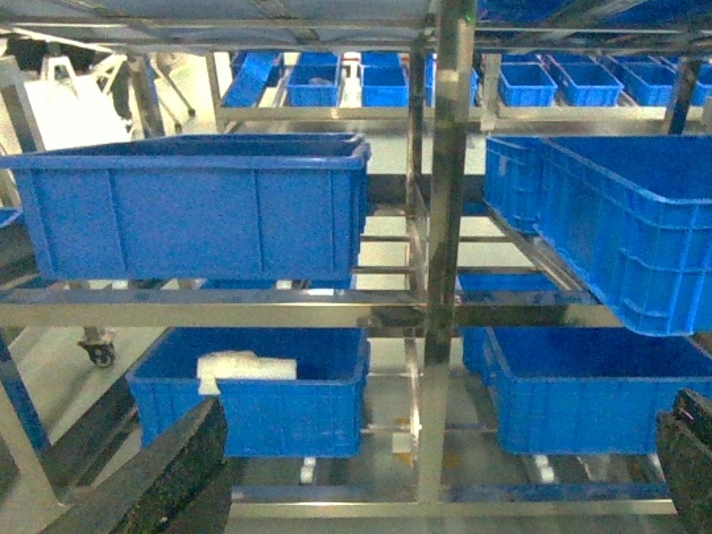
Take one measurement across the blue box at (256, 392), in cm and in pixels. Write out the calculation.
Physical size ≈ 41.3 cm
Opposite edges: (132, 392), (361, 392)
Apparent size = 361 - 132 = 229 px
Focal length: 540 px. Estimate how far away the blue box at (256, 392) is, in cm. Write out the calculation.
Depth = focal length × physical size / apparent size = 540 × 41.3 / 229 = 97.4 cm
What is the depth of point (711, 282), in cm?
59.0
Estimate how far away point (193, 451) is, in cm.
8.4
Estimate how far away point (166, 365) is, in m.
1.067
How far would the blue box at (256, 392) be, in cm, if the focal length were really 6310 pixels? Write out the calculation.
Depth = focal length × physical size / apparent size = 6310 × 41.3 / 229 = 1138.0 cm
